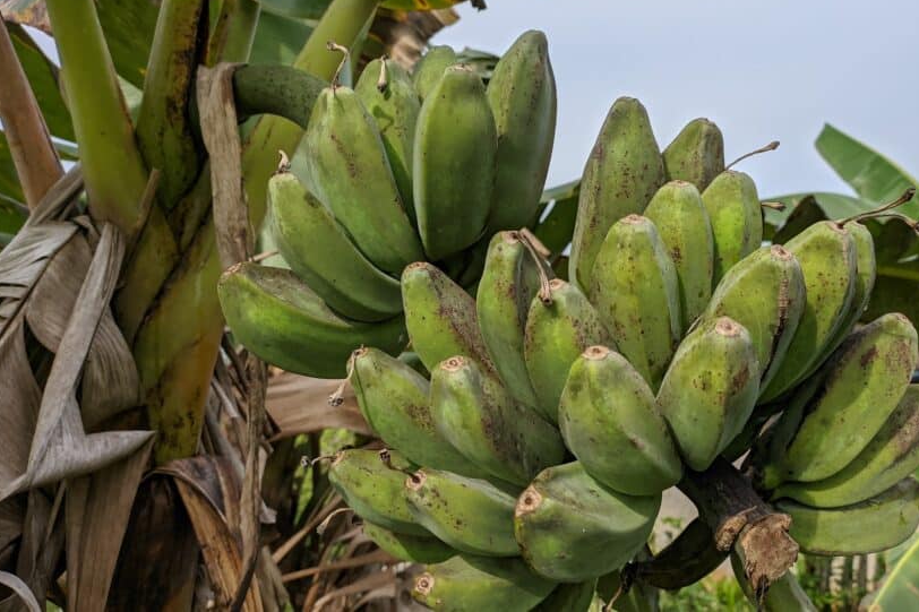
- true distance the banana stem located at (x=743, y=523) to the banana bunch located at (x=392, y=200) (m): 0.338
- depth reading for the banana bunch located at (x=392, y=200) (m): 1.012
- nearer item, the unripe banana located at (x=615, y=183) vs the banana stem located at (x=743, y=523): banana stem
